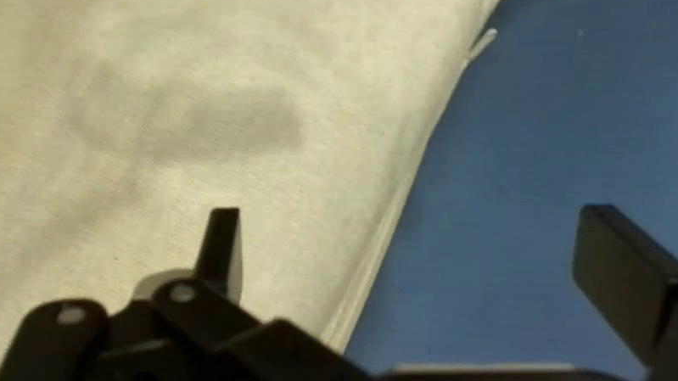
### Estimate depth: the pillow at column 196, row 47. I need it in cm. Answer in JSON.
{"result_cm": 36.6}

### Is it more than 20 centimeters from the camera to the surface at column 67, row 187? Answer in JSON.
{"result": true}

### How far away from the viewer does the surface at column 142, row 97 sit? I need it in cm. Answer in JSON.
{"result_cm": 35.8}

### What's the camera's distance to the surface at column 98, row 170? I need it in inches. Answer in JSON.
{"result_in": 13.8}

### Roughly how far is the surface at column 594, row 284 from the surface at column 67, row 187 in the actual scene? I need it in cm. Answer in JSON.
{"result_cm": 29.0}

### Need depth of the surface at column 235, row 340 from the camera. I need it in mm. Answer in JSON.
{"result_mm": 95}

